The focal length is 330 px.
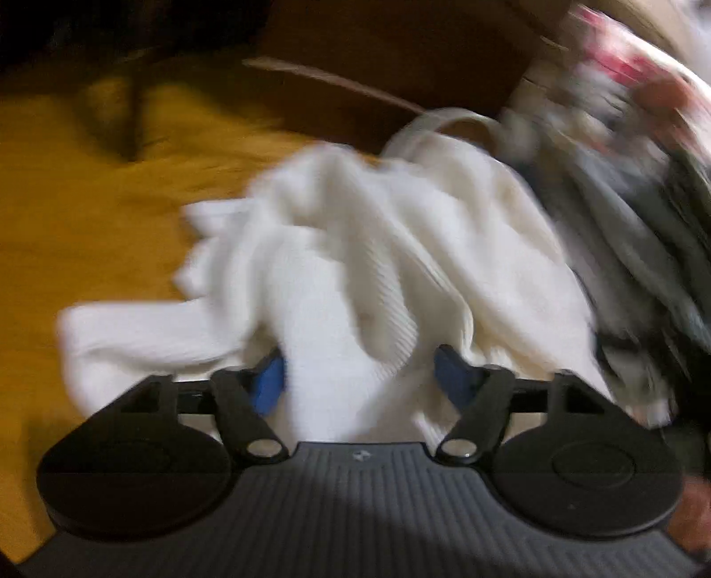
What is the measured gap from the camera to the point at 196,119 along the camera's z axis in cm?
30.1

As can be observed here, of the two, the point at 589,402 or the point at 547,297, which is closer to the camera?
the point at 589,402

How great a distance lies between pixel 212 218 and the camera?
0.211m

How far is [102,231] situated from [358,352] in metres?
0.198

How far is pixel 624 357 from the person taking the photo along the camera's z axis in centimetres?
23.9

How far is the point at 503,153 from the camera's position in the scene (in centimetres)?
41.8

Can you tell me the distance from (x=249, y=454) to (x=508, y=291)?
13.9 cm

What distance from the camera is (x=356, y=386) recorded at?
13.7 centimetres

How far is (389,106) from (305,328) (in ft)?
1.063

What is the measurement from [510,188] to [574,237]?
11.8 centimetres

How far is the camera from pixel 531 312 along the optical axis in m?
0.155

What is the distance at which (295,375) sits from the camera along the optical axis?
12.9 centimetres

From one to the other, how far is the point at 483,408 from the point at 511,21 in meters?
0.433

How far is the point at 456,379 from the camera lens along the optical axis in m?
0.114

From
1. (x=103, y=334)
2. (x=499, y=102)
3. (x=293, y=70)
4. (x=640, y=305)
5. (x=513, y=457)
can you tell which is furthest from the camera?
(x=499, y=102)

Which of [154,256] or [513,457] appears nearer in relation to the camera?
[513,457]

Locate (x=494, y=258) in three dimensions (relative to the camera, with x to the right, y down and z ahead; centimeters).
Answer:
(6.8, -1.8, 16.3)

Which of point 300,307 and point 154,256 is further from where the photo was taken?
point 154,256

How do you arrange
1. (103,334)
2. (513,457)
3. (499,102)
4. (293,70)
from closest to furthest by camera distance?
1. (513,457)
2. (103,334)
3. (293,70)
4. (499,102)

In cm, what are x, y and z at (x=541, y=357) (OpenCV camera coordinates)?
(8.3, 3.0, 13.7)

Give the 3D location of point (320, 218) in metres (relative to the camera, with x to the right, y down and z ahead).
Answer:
(-0.023, -0.040, 0.177)

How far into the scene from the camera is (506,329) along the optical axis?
0.463 ft

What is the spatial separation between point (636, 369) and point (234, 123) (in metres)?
0.485
